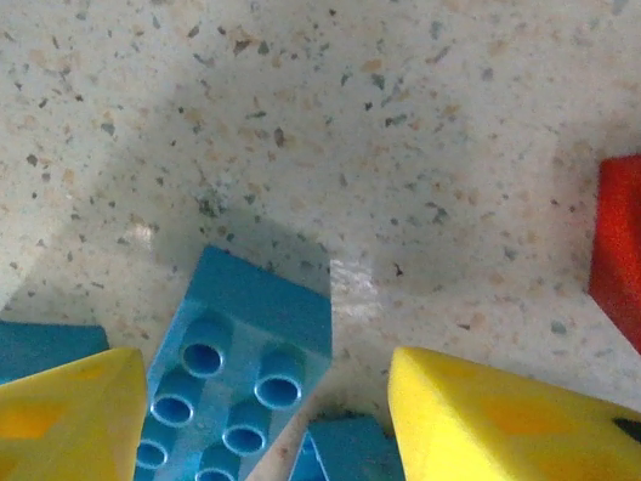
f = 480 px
- Check which is nearer my gripper tips — the small blue brick located at 350,450 or the long red lego located at 617,279.
[A] the small blue brick
[B] the long red lego
- [A] the small blue brick
- Distance between end-effector fingertips and the blue lego located at 242,356? Report lengths in inches.
- 0.2 inches.
